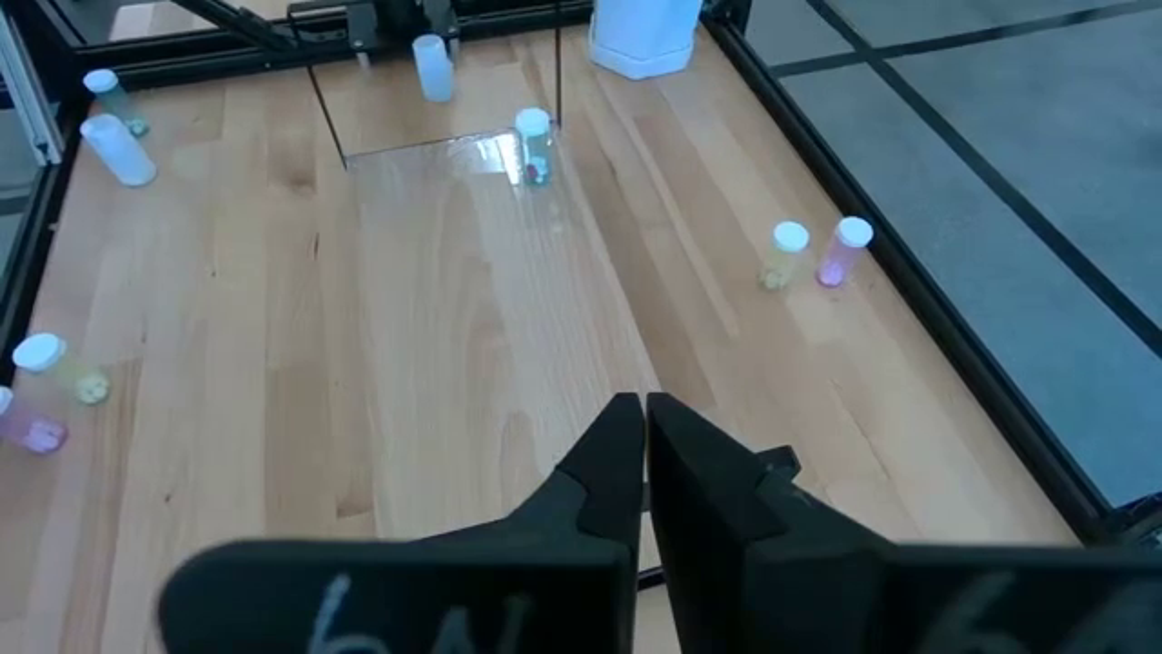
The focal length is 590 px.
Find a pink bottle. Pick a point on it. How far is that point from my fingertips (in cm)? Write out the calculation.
Where the fingertips would meet: pixel (638, 421), depth ~ 10.9 cm
Pink bottle: pixel (854, 229), depth ~ 46.8 cm
Ahead = object depth - fingertip depth = 46.8 - 10.9 = 35.9 cm
Right of the fingertips ~ 20.8 cm
Down from the fingertips ~ -9.2 cm
Total distance = sqrt(ahead**2 + right**2 + down**2) = sqrt(35.9**2 + 20.8**2 + (-9.2)**2) = 42.5 cm
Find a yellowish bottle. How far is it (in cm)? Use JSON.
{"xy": [788, 235], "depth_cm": 46.4}
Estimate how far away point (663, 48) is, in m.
0.649
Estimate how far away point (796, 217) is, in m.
0.557
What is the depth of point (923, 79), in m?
2.074
